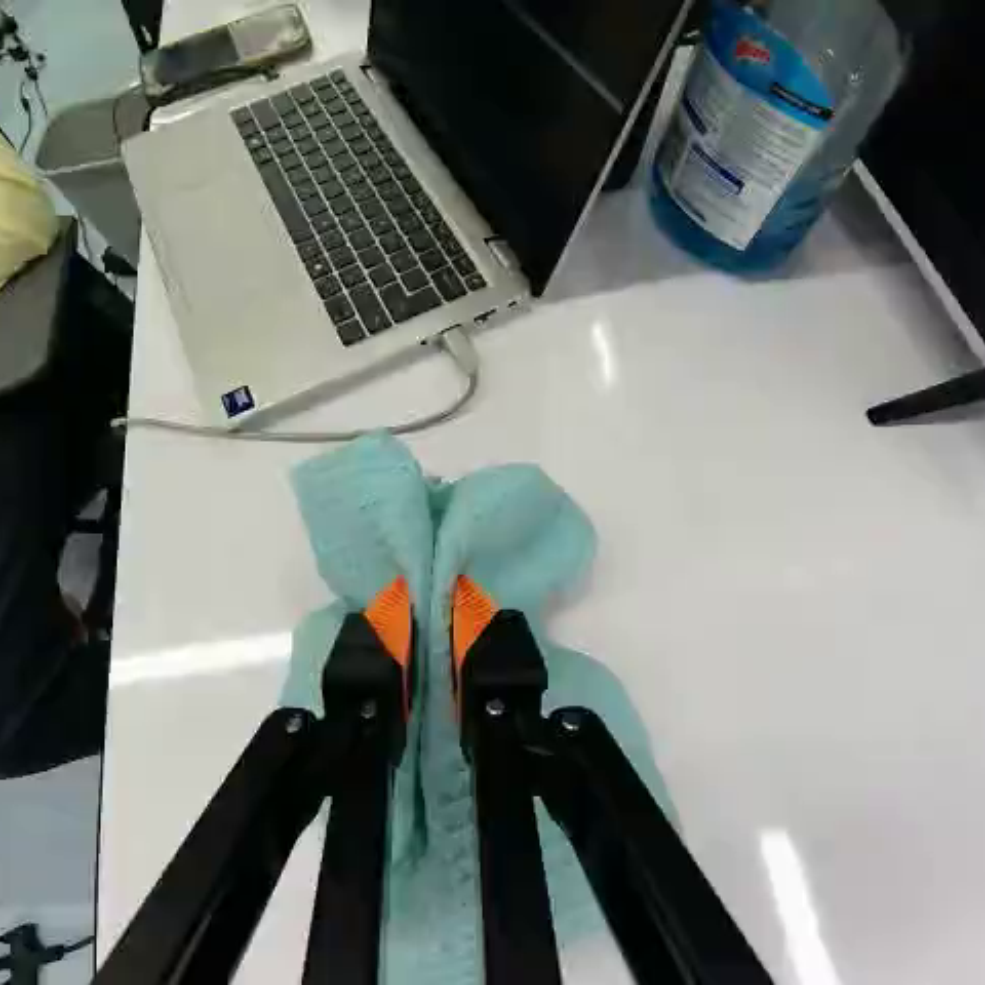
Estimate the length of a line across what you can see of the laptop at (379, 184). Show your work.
Real span: about 32.7 cm
Edge pixels: (165, 279), (669, 57)
Apparent span = sqrt((669 - 165)^2 + (279 - 57)^2) = 551 px
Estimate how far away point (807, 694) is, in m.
0.231
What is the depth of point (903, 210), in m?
0.278
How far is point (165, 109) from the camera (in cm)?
43.3
